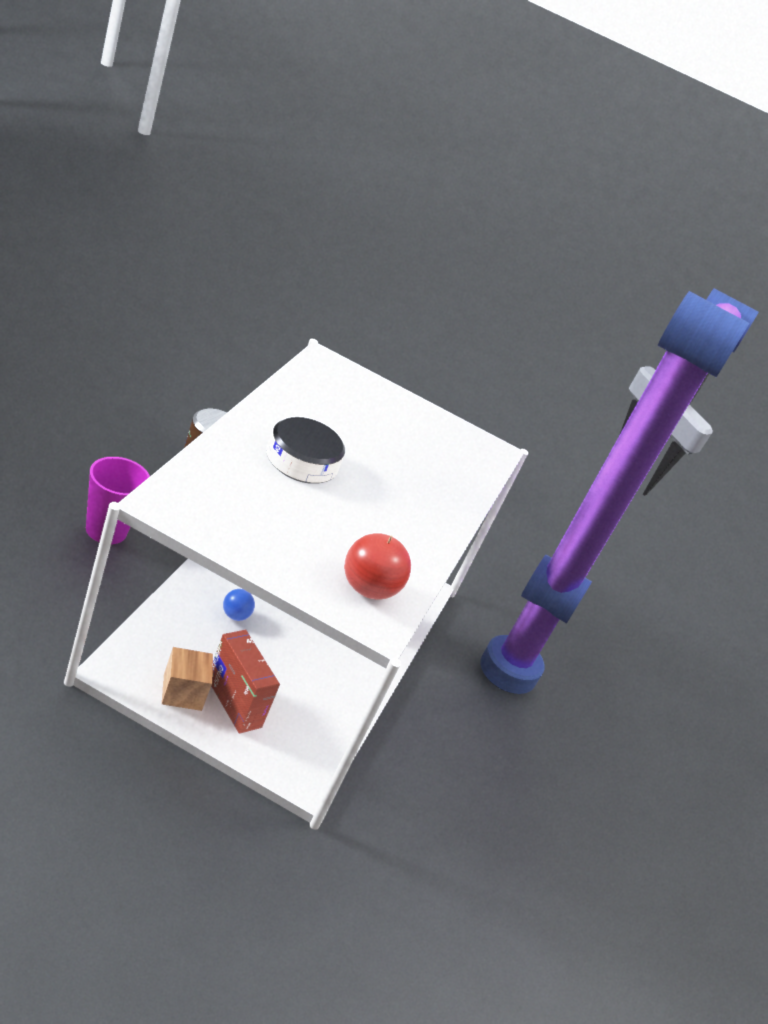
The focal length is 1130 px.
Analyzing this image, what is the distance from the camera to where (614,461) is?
1.264 metres

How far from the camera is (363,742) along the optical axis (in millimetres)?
1343

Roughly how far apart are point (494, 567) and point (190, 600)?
19.89 inches

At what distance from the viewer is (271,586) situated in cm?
110.3

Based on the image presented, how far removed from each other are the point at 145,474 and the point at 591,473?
35.20 inches

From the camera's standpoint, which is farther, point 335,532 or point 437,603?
point 437,603

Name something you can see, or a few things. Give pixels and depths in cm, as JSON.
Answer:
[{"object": "can", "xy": [305, 450], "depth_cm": 124.1}, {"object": "box", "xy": [243, 681], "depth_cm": 125.1}]

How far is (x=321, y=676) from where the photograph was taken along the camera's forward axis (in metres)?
1.387

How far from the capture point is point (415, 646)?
1489mm

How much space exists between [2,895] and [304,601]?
0.388 metres

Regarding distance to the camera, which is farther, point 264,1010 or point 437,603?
point 437,603

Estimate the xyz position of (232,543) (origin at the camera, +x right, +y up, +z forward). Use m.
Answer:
(-0.152, -0.032, 1.133)

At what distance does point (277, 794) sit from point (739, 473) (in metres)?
1.350

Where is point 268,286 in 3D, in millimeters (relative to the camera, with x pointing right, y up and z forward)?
(-221, 431, 2166)

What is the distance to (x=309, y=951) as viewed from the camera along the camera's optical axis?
3.641ft

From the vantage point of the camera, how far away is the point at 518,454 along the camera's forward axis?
1.463m

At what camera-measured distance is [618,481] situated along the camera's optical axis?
127.1 cm

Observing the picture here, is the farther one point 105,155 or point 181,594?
point 105,155
